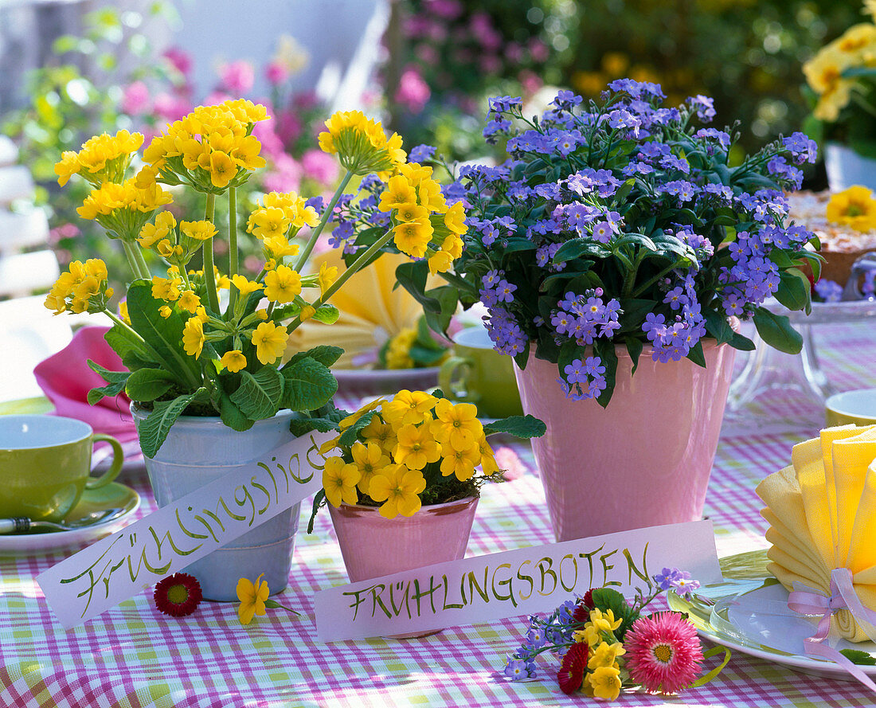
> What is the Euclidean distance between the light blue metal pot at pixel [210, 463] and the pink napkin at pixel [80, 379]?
0.9ft
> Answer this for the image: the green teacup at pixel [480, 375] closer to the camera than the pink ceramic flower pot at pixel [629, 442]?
no
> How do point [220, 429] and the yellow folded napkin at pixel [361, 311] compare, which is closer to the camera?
point [220, 429]
